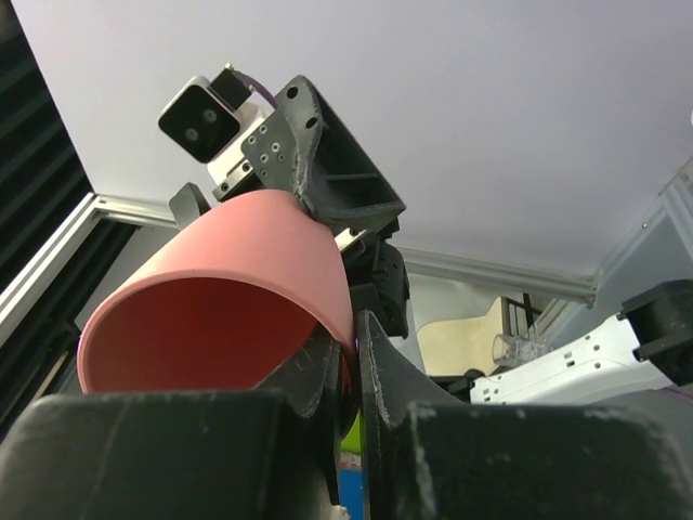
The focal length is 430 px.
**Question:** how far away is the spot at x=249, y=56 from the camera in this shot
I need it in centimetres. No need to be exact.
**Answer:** The spot at x=249, y=56 sits about 54 centimetres away.

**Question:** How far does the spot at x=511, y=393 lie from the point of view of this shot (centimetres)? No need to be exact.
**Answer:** Around 47 centimetres.

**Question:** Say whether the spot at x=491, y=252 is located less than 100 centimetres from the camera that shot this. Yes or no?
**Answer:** yes

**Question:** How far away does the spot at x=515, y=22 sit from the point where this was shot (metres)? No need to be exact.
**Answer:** 0.47 metres.

